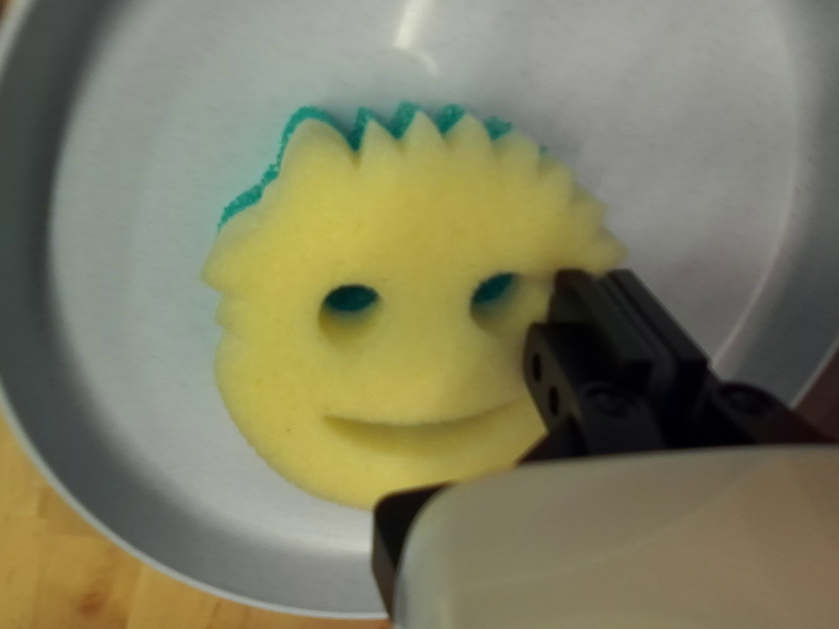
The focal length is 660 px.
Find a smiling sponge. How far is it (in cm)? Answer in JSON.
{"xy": [400, 237], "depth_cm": 14.3}
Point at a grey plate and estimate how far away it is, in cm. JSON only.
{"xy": [718, 107], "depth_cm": 18.0}
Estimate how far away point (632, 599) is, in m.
0.06
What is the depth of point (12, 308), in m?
0.16
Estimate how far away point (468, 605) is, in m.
0.07
